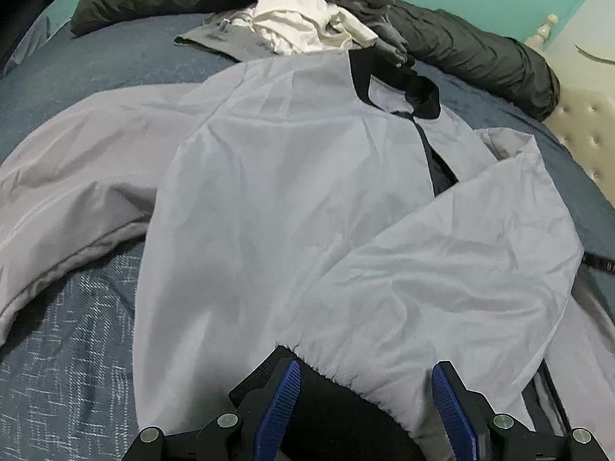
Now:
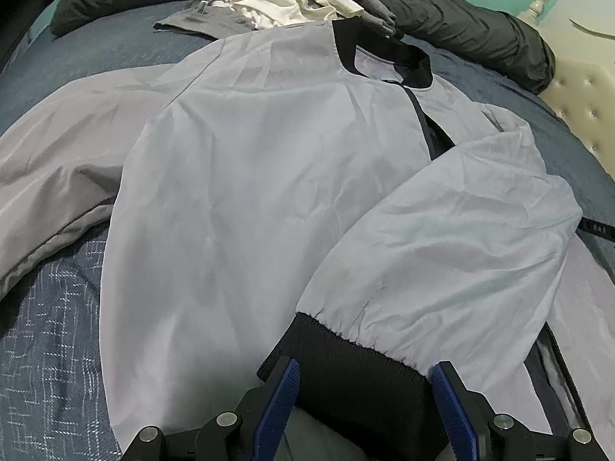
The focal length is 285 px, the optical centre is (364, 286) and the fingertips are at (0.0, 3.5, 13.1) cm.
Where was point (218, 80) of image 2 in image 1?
[244, 107]
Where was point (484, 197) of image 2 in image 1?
[473, 240]
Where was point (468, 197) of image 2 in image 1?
[455, 241]
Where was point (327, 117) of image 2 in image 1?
[344, 151]
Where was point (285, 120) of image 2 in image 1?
[306, 153]
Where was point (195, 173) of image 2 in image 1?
[225, 199]
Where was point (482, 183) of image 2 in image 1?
[472, 226]
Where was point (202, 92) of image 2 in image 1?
[230, 119]
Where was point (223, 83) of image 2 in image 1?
[249, 110]
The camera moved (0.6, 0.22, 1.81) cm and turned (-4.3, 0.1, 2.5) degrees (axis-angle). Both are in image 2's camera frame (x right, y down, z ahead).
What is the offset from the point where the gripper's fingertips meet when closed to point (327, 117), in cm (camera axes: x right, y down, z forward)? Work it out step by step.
In image 1: (344, 151)
Lens distortion: too large to triangulate
Depth ≈ 17.8 cm
Right of the camera ≈ -2.7 cm
Down from the camera ≈ -12.2 cm
Offset = (right, down, depth) - fingertips = (-2.7, -12.2, 17.8) - (0.0, 3.5, 13.1) = (-2.7, -15.7, 4.7) cm
Between the fingers? no
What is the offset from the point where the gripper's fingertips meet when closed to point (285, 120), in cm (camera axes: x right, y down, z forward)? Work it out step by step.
In image 1: (306, 153)
Lens distortion: too large to triangulate
Depth ≈ 16.2 cm
Right of the camera ≈ -5.3 cm
Down from the camera ≈ -11.2 cm
Offset = (right, down, depth) - fingertips = (-5.3, -11.2, 16.2) - (0.0, 3.5, 13.1) = (-5.3, -14.7, 3.1) cm
Between the fingers? no
